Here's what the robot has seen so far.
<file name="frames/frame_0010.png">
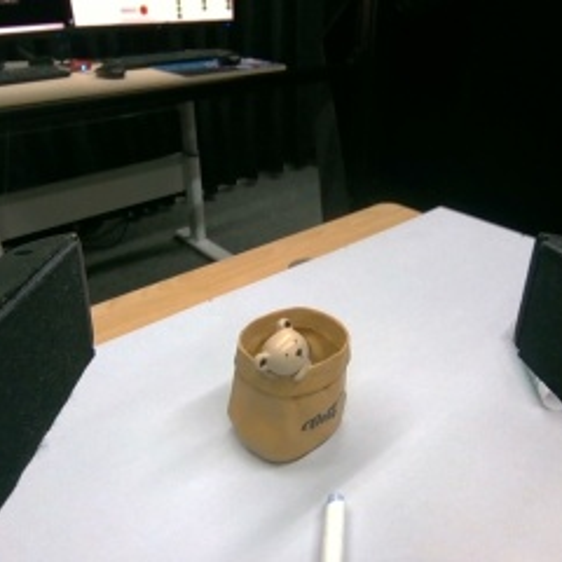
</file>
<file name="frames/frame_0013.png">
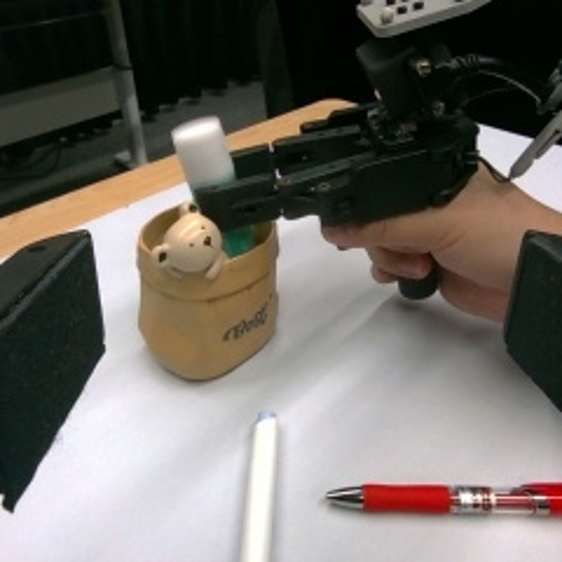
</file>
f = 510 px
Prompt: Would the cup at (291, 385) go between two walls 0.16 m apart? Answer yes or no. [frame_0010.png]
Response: yes

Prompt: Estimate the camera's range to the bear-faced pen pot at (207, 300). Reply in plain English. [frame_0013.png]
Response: Relative to the camera, the bear-faced pen pot at (207, 300) sits at a depth of 0.259 m.

